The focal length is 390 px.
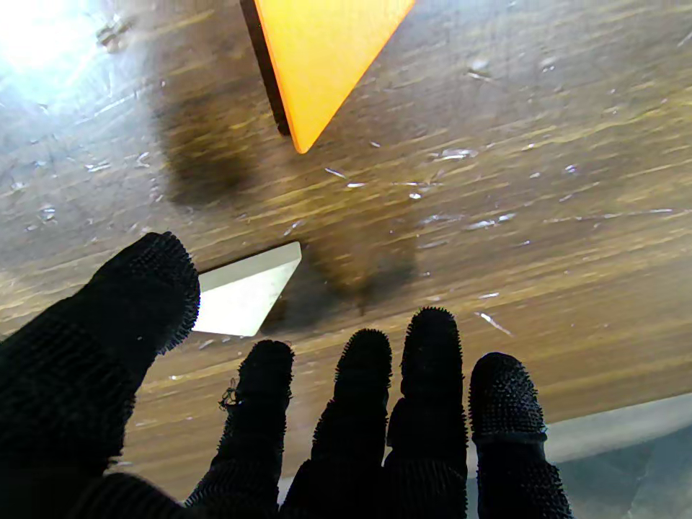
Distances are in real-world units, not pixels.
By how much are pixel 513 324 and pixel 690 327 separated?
0.396ft

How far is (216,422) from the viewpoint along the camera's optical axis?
228 mm

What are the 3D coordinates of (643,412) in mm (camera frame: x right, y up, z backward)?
(272, -141, -370)

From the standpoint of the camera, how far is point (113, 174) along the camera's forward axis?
0.312ft

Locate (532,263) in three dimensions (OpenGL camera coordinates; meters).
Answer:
(0.071, -0.002, -0.156)

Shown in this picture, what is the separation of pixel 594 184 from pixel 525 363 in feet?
0.447

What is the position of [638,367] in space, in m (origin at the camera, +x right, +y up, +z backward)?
(0.193, -0.072, -0.269)

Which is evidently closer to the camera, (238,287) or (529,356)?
(238,287)

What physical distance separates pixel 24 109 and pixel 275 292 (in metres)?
0.081

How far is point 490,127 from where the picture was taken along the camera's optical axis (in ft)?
0.347

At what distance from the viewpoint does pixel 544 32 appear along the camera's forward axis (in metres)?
0.089

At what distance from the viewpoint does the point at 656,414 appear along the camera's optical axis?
37.0 centimetres

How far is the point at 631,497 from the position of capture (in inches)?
13.86

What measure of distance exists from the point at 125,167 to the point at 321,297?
0.080m

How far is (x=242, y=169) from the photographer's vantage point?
101mm

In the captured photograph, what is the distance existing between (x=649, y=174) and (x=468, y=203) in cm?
5.8

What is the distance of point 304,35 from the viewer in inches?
2.84

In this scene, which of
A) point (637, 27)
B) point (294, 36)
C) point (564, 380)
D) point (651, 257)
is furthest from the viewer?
point (564, 380)

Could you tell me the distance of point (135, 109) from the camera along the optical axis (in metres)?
0.085

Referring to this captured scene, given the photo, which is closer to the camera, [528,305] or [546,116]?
[546,116]

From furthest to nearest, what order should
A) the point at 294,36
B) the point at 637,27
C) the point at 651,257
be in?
1. the point at 651,257
2. the point at 637,27
3. the point at 294,36

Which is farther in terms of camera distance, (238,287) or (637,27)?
(238,287)

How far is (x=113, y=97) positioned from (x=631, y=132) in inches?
5.22
